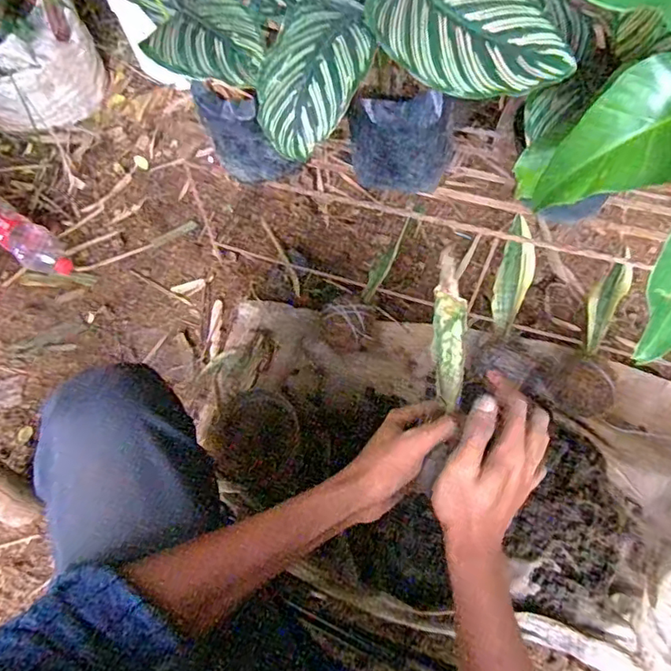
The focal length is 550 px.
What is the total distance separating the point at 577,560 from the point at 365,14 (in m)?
0.769

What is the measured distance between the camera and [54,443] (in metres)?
0.469

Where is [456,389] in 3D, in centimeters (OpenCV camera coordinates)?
(10.5, 4.7, 47.4)

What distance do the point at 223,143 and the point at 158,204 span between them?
1.663 feet

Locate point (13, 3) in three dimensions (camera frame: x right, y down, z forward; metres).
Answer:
(-0.688, -0.710, 1.173)

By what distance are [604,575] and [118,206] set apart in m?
1.186

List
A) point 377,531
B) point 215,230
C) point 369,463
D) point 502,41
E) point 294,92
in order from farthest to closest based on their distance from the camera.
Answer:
point 215,230 → point 377,531 → point 294,92 → point 502,41 → point 369,463

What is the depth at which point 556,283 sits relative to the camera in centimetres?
106.2

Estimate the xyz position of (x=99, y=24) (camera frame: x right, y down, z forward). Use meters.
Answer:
(-0.642, -0.843, 1.489)

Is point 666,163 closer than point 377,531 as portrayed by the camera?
Yes

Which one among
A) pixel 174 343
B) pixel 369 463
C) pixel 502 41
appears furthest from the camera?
pixel 174 343

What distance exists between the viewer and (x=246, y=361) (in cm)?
100.5

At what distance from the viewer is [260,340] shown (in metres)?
1.025

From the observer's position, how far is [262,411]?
87.2 cm

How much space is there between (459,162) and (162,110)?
2.435 ft

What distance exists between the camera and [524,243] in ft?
3.065

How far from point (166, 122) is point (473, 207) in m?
0.774

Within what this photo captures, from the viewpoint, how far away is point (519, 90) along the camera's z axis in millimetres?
504

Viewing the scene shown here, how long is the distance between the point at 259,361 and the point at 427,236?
0.445 meters

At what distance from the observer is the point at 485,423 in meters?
0.421

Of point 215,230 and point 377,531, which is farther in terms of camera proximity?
point 215,230

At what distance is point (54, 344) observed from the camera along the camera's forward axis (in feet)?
3.519

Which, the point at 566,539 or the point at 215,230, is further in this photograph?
the point at 215,230
